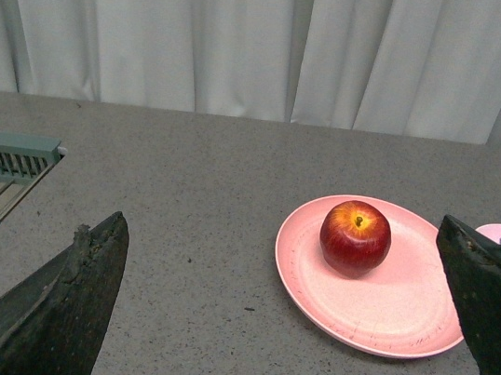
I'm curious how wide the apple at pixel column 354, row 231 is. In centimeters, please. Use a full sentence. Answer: Side to side, the width of the apple at pixel column 354, row 231 is about 7.6 centimeters.
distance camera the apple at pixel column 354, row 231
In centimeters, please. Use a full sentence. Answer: In this image, the depth of the apple at pixel column 354, row 231 is roughly 40.6 centimeters.
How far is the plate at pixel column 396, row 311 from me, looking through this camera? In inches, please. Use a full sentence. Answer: Looking through the camera, the plate at pixel column 396, row 311 is about 15.8 inches away.
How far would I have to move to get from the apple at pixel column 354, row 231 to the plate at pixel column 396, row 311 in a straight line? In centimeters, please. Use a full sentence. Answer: A string stretched from the apple at pixel column 354, row 231 to the plate at pixel column 396, row 311 would measure 9.8 centimeters.
